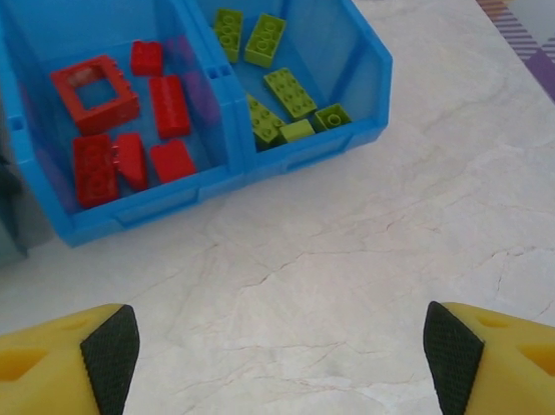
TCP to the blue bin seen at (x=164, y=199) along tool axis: 21.6 cm.
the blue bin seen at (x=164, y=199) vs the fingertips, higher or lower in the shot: Higher.
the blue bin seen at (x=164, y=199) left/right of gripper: Left.
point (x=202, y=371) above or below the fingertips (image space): Below.
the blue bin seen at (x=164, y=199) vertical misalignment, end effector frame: Down 8.8 cm.
